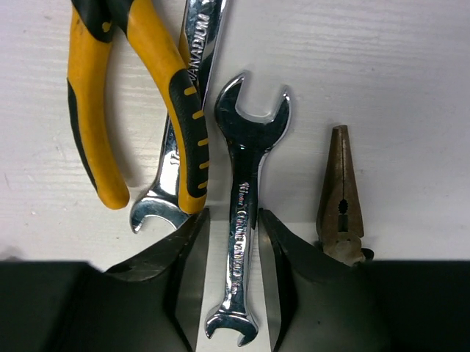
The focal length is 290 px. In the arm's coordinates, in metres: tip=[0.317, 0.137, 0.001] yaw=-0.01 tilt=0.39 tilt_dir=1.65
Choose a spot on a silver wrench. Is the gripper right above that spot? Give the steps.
Silver wrench: at (241, 213)
Spot straight below the gripper: (232, 215)
Offset right in the image: about 0.005 m
Offset up in the image: about 0.006 m
Image right, in the arm's axes = (cos(yaw), sin(yaw)) = (cos(-0.01), sin(-0.01)) = (1.000, -0.010)
Image up, in the arm's axes = (-sin(yaw), cos(yaw)) = (0.010, 1.000)
Move = offset right * image right + offset up * image up = 0.005 * (1.000, -0.010) + 0.006 * (0.010, 1.000) = (0.005, 0.006) m
New position = tip + move = (0.317, 0.137) + (0.005, 0.006) = (0.322, 0.143) m
Distance to move = sqrt(0.005^2 + 0.006^2) = 0.008 m
Lined up (within 0.02 m)? 0.008 < 0.02, so yes
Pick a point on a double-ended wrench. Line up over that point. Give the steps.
Double-ended wrench: at (246, 169)
Spot straight below the gripper: (232, 215)
Offset right in the image: about 0.007 m
Offset up in the image: about 0.028 m
Image right, in the arm's axes = (cos(yaw), sin(yaw)) = (cos(-0.01), sin(-0.01)) = (1.000, -0.010)
Image up, in the arm's axes = (-sin(yaw), cos(yaw)) = (0.010, 1.000)
Move = offset right * image right + offset up * image up = 0.007 * (1.000, -0.010) + 0.028 * (0.010, 1.000) = (0.007, 0.028) m
New position = tip + move = (0.317, 0.137) + (0.007, 0.028) = (0.324, 0.165) m
Distance to move = sqrt(0.007^2 + 0.028^2) = 0.029 m
Lined up to begin with (within 0.02 m)? 0.029 >= 0.02, so no
